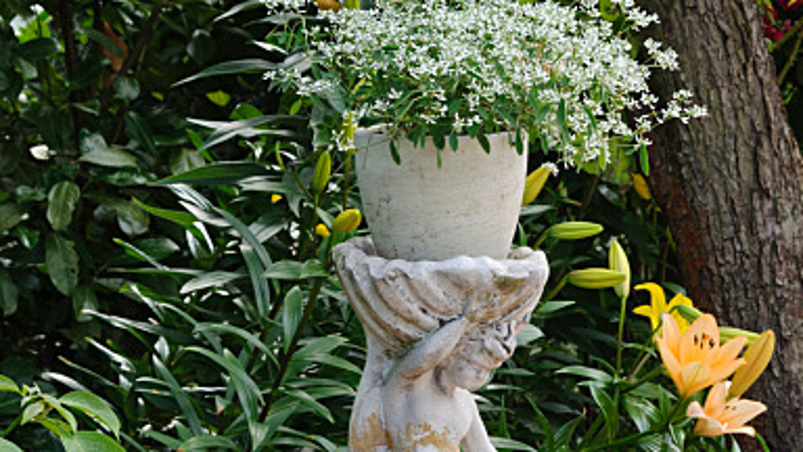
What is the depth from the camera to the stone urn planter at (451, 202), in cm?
197.1
